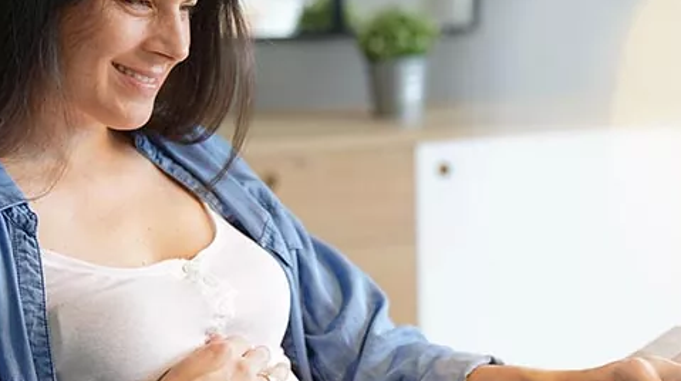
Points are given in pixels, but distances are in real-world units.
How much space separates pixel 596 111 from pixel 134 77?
2248 mm

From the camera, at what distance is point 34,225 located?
142 cm

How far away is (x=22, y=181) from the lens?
57.7 inches

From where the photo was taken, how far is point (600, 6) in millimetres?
3729

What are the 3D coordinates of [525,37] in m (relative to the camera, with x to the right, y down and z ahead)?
(0.46, -0.38, 3.76)

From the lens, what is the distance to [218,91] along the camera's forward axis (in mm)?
1676

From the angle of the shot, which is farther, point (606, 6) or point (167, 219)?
point (606, 6)

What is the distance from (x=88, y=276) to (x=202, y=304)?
0.12 m

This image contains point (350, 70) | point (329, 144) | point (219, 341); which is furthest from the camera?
point (350, 70)

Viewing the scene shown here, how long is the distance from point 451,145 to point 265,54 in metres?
0.60

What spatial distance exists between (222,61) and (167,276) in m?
0.30

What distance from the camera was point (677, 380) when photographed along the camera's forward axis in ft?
4.30

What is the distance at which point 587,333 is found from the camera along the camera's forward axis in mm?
3380

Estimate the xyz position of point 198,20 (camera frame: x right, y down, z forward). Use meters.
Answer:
(-0.16, -0.19, 1.67)

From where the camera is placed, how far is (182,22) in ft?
4.92

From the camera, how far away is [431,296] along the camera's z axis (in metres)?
3.23

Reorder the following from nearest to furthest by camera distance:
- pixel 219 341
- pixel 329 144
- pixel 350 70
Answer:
1. pixel 219 341
2. pixel 329 144
3. pixel 350 70

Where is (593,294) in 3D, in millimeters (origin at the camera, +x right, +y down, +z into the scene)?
(569, 235, 3369)

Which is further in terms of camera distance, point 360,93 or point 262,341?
point 360,93

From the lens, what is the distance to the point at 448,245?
10.6 feet

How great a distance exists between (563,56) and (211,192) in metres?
2.25

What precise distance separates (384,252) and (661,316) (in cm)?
71

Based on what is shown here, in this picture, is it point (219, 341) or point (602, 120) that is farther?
point (602, 120)
